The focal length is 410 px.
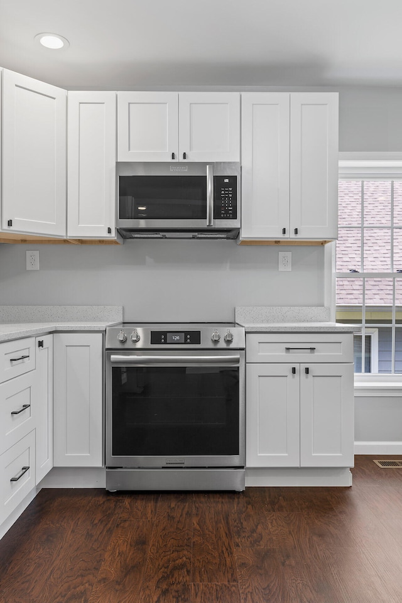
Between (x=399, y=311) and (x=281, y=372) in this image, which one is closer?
(x=281, y=372)

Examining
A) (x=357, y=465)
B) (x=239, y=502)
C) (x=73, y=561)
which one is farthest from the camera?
(x=357, y=465)

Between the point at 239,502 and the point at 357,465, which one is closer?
the point at 239,502

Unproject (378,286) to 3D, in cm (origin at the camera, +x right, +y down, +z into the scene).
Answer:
(132, -11, 307)

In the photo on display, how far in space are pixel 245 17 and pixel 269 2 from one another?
16 cm

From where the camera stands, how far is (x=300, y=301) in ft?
9.59

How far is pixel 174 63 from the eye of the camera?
261 cm

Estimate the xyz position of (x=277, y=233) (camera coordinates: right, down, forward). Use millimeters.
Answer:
(482, -423, 2590)

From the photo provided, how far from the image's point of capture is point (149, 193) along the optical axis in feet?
8.18

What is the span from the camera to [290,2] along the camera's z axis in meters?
2.03

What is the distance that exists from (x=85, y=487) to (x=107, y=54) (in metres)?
2.58

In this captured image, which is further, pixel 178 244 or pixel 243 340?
pixel 178 244

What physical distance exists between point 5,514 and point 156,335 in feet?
3.56

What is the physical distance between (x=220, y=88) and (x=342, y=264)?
1.53m

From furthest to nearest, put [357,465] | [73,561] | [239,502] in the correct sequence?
[357,465]
[239,502]
[73,561]

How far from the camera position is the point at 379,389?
292 cm

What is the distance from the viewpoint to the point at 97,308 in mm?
2873

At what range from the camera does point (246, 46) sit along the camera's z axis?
2428 millimetres

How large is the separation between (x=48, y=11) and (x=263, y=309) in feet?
6.92

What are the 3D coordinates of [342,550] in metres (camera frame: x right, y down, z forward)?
(0.61, 1.07, 1.77)

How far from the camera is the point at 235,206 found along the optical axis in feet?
8.20

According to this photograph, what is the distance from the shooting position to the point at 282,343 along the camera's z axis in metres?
2.38

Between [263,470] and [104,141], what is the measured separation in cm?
220
